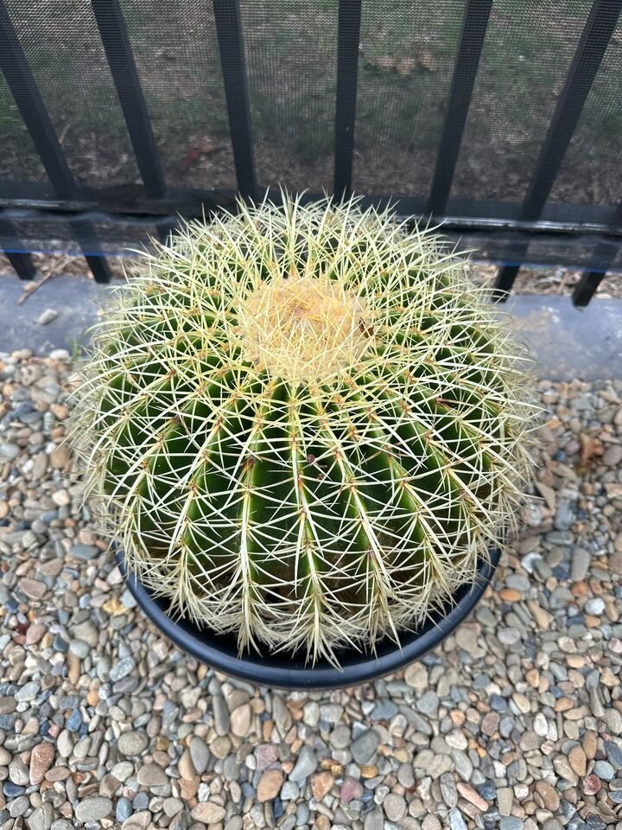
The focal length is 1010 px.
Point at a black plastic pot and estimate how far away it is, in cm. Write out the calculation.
Position in the image: (295, 665)
Endpoints: (175, 644), (471, 610)
Apparent size = √((471 - 175)² + (644 - 610)²) = 298 px
Real size ≈ 30.0 cm
Distance = focal length · real size / apparent size = 1010 · 30.0 / 298 = 101.7 cm
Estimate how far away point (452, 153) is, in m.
1.363
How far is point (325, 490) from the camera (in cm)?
88.4
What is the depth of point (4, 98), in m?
1.336
